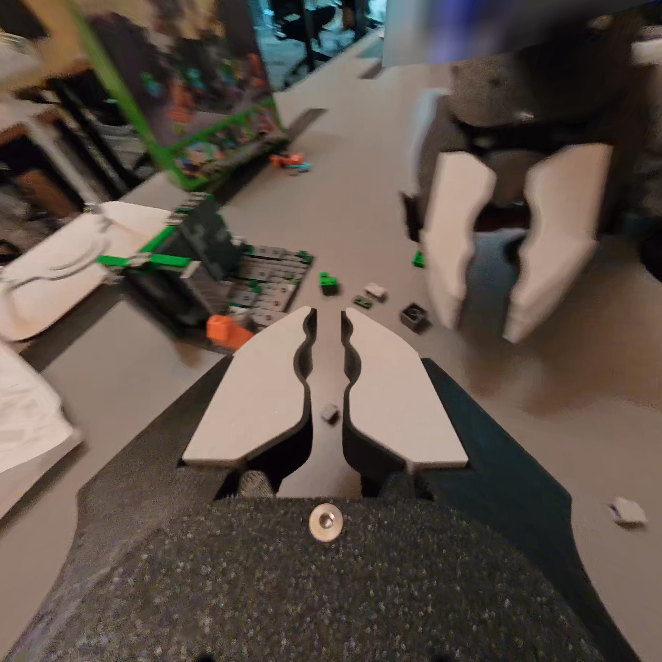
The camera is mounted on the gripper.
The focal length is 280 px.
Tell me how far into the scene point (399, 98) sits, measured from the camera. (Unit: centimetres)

50.4 cm

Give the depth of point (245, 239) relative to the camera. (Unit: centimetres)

32.4 cm

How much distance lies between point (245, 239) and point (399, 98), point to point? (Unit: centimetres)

42.7 cm

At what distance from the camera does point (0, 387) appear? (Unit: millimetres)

228 mm

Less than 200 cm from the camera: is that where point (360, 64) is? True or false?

true

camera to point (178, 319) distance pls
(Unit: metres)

0.245 m

